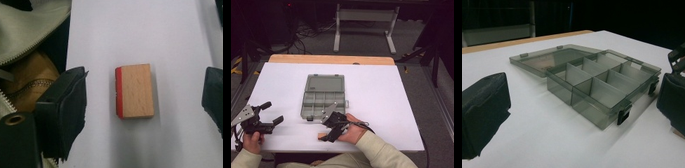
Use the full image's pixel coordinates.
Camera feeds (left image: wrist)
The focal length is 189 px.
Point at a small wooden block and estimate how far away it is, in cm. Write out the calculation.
Position in the image: (134, 92)
Opposite edges: (132, 65), (135, 117)
Size in the image = √((135 - 132)² + (117 - 65)²) = 52 px
True size ≈ 3.5 cm
Depth = focal length × true size / size in the image = 189 × 3.5 / 52 = 12.7 cm
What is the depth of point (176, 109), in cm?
13.5
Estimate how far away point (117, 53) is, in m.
0.152
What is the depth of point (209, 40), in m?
0.149
